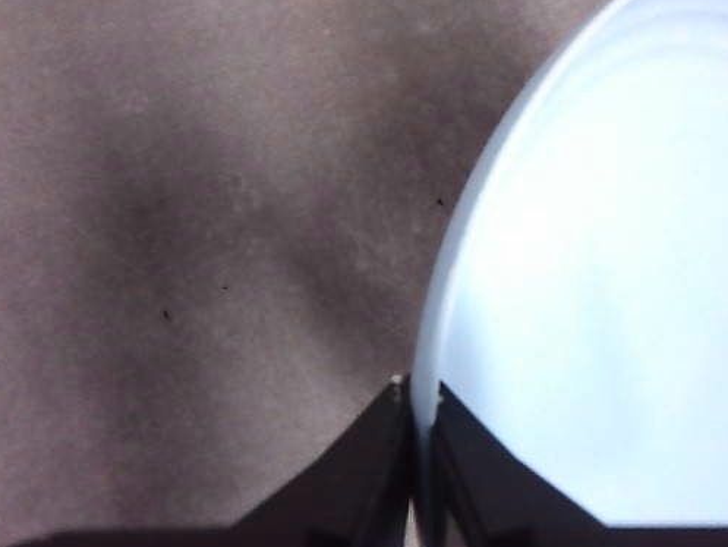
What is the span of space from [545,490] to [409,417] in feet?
0.112

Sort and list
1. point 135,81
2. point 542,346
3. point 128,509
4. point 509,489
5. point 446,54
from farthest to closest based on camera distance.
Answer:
1. point 446,54
2. point 135,81
3. point 128,509
4. point 542,346
5. point 509,489

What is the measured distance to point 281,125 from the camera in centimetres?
35.2

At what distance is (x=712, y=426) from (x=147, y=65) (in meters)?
0.310

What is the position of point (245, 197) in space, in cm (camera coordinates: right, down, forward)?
(-5.9, -3.8, 34.0)

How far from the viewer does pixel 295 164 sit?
347mm

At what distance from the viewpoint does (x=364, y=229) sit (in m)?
0.341

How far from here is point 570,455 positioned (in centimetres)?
17.3

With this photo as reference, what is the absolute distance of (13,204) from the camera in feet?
1.070

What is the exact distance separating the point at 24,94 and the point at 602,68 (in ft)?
0.963

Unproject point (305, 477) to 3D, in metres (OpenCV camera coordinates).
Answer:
(-0.008, 0.028, 0.092)

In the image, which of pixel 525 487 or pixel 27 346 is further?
pixel 27 346

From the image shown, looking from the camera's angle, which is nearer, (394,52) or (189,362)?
(189,362)

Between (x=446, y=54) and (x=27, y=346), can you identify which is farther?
(x=446, y=54)

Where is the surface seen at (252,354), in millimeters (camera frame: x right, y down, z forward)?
(-52, 38, 320)

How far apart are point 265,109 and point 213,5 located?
68 millimetres

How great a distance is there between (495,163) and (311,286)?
221mm

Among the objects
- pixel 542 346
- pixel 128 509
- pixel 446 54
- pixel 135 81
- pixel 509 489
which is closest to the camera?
pixel 509 489

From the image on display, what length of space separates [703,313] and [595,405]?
0.048 m

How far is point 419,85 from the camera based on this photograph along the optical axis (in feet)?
1.203

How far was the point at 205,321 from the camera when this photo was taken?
32.1 centimetres

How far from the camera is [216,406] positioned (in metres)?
0.312

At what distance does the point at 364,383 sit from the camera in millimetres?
322
